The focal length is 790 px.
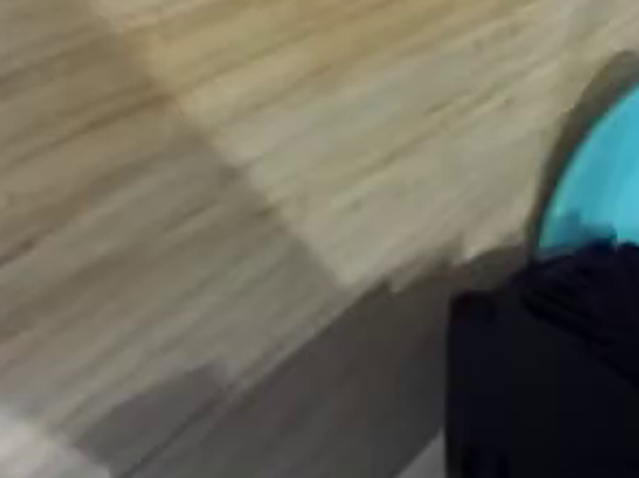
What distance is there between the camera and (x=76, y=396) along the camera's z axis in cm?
12.0

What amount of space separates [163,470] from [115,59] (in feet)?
0.214

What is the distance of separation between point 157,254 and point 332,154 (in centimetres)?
3.7

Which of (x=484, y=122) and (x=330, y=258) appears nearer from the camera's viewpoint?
(x=330, y=258)

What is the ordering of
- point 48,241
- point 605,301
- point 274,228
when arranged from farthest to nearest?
point 605,301
point 274,228
point 48,241

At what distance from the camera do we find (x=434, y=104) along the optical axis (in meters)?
0.158

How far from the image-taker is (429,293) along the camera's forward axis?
169mm

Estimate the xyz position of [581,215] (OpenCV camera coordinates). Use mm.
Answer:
(64, -6, 186)

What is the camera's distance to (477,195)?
17.4 cm

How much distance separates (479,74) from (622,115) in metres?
0.043

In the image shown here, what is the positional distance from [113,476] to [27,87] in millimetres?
60

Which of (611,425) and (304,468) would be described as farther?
(304,468)

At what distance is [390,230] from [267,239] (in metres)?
0.030

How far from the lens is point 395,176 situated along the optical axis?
155 millimetres

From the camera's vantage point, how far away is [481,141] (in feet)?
0.561

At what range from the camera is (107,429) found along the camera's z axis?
0.125m

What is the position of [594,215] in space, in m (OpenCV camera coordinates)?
(0.067, -0.006, 0.185)

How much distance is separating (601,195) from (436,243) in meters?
0.048

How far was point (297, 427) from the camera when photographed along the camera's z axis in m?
0.151

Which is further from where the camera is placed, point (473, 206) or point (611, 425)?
point (473, 206)

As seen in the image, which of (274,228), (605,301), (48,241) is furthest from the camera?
(605,301)

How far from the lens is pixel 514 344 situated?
5.78 inches

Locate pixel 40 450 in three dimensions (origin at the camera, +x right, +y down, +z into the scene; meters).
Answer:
(-0.039, 0.030, 0.119)
